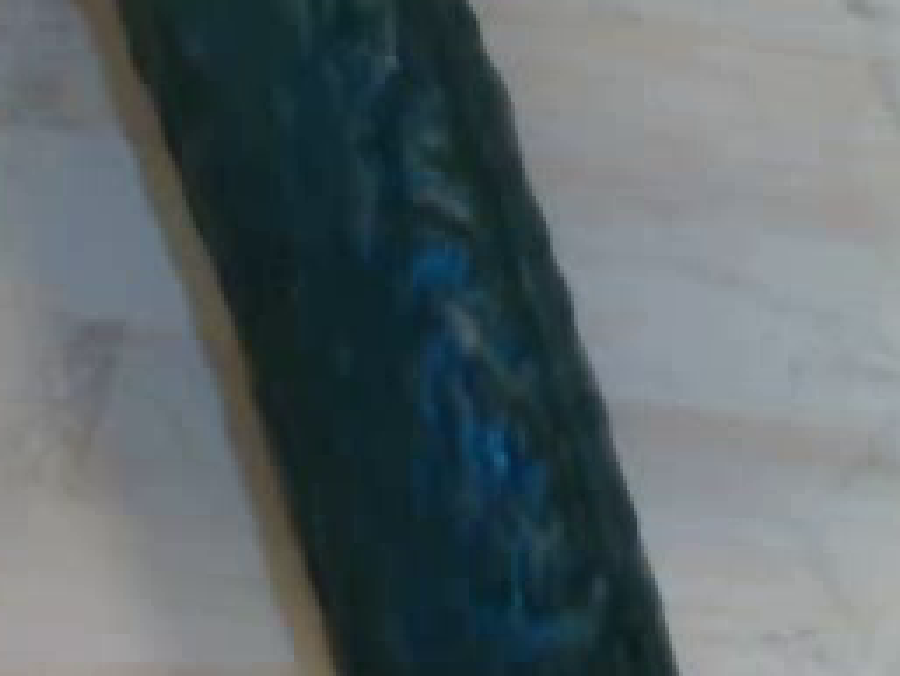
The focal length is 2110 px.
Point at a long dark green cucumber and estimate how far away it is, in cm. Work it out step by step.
Position in the image: (299, 22)
Edge pixels: (280, 471), (586, 370)
Size in the image = √((586 − 280)² + (471 − 370)²) = 322 px
Real size ≈ 3.7 cm
Depth = focal length × real size / size in the image = 2110 × 3.7 / 322 = 24.2 cm
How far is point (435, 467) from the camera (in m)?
0.23
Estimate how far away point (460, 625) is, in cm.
23.0
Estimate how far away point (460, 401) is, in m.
0.23
